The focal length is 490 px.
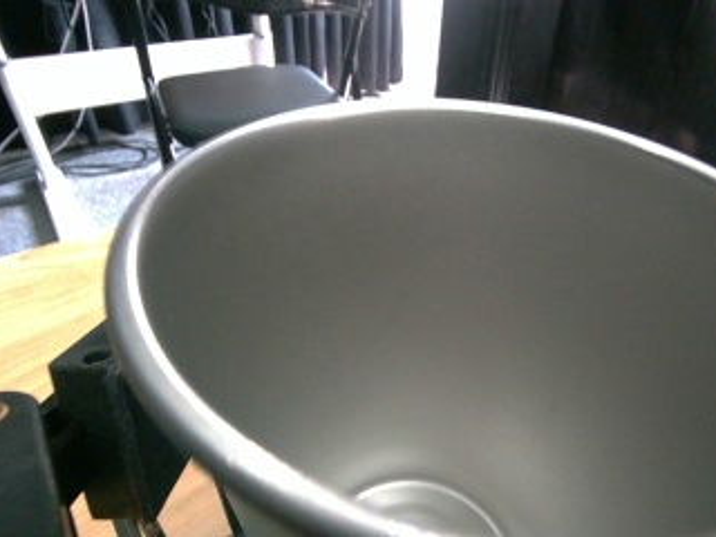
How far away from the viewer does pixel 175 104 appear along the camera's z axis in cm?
101.4

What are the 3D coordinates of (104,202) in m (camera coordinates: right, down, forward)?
(-0.778, -0.204, 1.555)

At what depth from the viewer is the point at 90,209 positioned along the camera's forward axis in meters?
1.52

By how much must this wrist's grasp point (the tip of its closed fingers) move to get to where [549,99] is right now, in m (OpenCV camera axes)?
(0.532, -0.494, 1.239)

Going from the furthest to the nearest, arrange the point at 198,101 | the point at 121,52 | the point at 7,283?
the point at 121,52, the point at 198,101, the point at 7,283

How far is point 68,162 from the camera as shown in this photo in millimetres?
1768

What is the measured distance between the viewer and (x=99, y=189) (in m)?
1.62

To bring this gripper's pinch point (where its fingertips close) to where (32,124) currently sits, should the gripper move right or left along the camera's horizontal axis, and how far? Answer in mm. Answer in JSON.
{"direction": "left", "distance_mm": 957}

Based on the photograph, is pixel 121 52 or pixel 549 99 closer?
pixel 549 99

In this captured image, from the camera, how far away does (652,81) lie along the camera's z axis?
1.09 meters

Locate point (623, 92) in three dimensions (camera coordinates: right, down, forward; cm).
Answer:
(66.6, -44.2, 115.8)

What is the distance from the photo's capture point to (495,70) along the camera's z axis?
1254 millimetres

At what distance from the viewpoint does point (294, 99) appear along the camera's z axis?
104.7 cm

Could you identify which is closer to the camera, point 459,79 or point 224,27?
point 459,79

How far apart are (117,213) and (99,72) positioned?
0.41 meters

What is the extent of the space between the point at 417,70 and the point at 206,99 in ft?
4.38

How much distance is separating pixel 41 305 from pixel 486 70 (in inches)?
48.68

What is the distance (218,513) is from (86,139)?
2.00 metres

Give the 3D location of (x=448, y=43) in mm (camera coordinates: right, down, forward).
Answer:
(244, -601, 1273)

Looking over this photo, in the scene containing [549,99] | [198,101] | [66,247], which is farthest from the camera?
[549,99]

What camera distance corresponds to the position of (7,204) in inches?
62.15

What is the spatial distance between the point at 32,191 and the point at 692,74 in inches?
75.09

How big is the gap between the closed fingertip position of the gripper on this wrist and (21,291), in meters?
0.28

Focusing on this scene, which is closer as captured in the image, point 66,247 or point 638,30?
point 66,247

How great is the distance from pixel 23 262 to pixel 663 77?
126.3cm

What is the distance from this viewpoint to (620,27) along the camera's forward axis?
1112 mm
